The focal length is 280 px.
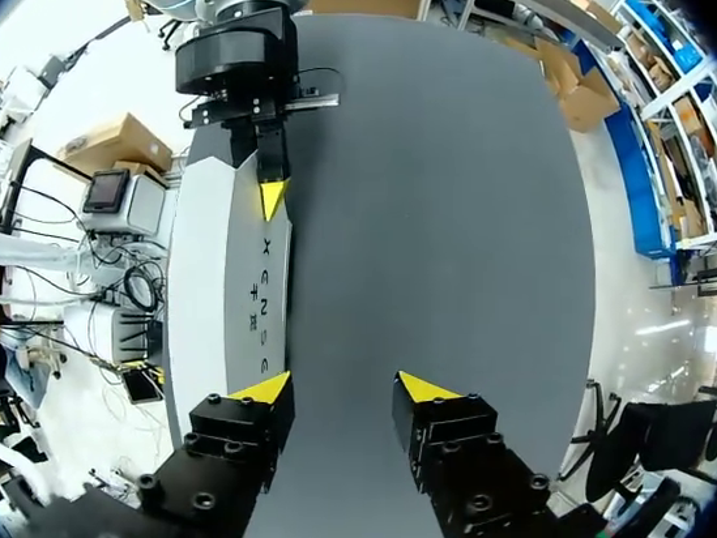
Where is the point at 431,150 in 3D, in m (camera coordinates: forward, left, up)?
(0.367, -0.108, 0.173)

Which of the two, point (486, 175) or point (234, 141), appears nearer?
point (234, 141)

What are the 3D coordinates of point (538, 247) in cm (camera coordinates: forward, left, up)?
(35.8, -27.8, 3.6)

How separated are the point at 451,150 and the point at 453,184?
58mm

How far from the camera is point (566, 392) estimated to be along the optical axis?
1.088 ft

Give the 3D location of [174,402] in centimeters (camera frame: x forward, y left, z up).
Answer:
(30.5, 27.1, -19.6)

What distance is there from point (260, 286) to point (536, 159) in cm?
47.0

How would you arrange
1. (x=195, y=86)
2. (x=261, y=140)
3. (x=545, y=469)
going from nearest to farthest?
(x=195, y=86) → (x=261, y=140) → (x=545, y=469)

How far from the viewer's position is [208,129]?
0.357 meters

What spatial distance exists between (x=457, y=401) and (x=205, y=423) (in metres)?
0.085

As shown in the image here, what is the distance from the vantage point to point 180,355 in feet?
0.483

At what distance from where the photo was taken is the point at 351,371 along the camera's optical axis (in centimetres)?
32.5

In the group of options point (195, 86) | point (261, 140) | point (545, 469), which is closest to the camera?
point (195, 86)

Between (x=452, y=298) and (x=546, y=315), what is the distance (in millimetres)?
169

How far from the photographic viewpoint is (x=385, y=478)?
0.307m

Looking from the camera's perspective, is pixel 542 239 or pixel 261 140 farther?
pixel 542 239

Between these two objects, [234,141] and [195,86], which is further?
[234,141]

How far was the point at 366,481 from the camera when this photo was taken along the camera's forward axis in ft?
1.003

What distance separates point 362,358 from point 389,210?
19.1 centimetres

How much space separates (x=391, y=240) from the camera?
34.7 cm

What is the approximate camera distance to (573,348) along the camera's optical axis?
0.342 meters

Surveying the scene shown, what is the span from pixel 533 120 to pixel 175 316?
23.83 inches

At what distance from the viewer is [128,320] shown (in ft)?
2.689
